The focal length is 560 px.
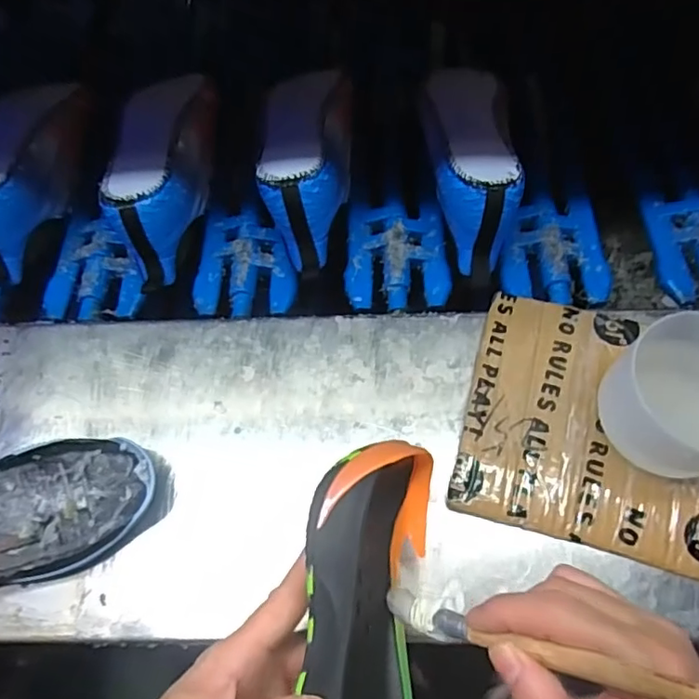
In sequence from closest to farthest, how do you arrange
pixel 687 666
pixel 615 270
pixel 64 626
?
pixel 687 666 < pixel 64 626 < pixel 615 270

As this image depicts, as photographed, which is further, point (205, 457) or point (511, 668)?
point (205, 457)

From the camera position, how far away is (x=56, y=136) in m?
0.55

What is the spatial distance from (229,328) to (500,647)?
0.31 metres

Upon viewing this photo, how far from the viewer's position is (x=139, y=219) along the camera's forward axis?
1.516ft

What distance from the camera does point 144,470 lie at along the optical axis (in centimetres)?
39.1

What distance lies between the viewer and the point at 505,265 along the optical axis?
0.52 metres

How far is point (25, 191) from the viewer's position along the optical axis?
50.8 centimetres

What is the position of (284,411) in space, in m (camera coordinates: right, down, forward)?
(-0.049, 0.047, 0.428)

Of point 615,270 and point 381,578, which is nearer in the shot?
point 381,578

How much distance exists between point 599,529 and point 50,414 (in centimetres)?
41.1

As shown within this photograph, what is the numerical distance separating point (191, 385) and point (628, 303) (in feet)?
1.49

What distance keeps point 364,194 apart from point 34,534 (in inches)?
16.06

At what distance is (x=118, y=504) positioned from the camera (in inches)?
15.67

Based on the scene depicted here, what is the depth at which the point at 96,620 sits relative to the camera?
0.38 meters

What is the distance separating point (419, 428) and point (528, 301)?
13.7 centimetres

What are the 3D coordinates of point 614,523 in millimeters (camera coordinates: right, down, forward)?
(177, 116, 376)

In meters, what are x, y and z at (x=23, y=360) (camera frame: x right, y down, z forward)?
(-0.269, 0.009, 0.465)

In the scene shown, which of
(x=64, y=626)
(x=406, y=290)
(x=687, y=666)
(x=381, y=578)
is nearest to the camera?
(x=687, y=666)

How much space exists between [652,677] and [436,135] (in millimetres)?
420

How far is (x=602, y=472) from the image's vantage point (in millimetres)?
390

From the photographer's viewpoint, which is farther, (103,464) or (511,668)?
(103,464)

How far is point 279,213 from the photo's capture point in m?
0.47
